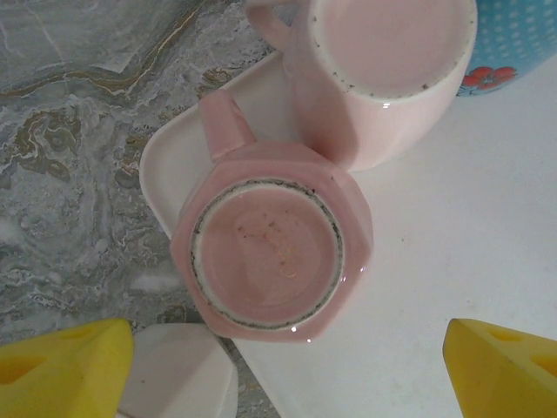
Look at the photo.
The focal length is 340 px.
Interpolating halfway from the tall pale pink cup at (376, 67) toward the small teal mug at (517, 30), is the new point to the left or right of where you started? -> right
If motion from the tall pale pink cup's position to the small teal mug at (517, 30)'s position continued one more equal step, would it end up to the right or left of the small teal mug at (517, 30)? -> right
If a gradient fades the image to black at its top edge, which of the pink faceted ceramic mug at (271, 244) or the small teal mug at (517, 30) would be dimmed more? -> the small teal mug
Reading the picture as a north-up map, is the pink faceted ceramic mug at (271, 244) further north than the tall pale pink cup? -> no
